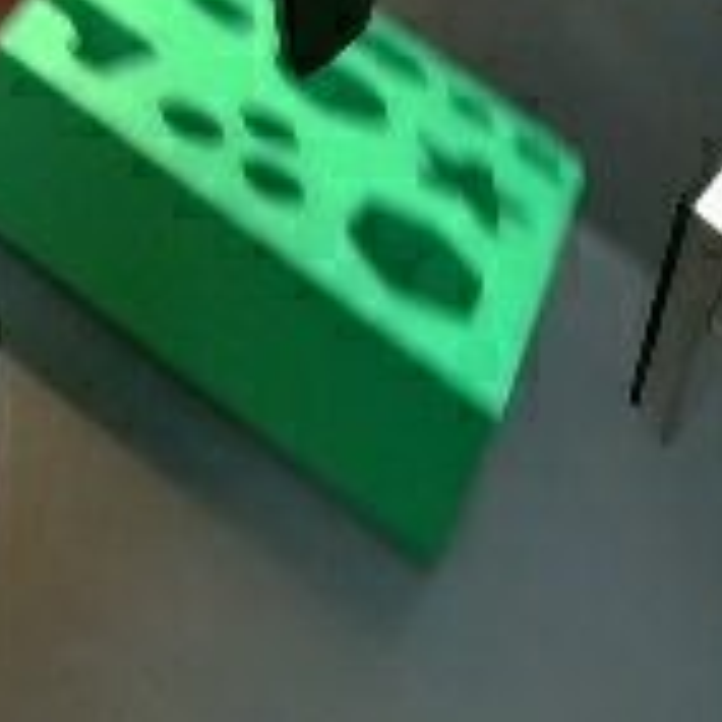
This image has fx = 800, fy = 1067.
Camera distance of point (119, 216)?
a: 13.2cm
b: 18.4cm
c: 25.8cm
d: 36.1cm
c: 25.8cm
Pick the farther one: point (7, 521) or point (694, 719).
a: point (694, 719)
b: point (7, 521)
a: point (694, 719)
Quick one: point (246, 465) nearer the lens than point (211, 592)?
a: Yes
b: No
b: No
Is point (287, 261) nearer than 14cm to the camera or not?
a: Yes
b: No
b: No
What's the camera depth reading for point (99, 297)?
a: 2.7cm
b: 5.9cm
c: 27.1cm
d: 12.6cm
c: 27.1cm
